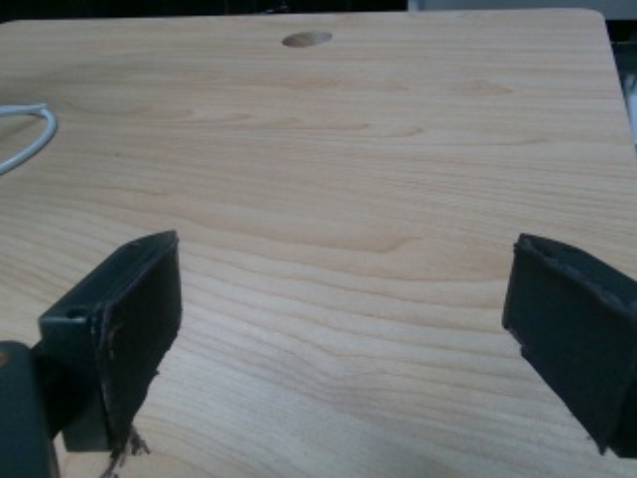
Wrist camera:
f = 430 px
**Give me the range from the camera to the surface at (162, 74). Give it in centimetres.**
38.8 centimetres.

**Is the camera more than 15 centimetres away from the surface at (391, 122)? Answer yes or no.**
Yes.

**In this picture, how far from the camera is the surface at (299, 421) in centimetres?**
13.4 centimetres.

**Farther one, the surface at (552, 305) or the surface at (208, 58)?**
The surface at (208, 58).

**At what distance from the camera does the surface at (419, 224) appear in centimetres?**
19.8 centimetres.

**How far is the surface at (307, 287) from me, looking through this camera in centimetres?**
17.5 centimetres.

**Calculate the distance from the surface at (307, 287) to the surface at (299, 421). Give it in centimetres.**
5.6 centimetres.

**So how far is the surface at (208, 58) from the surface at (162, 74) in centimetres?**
4.7 centimetres.

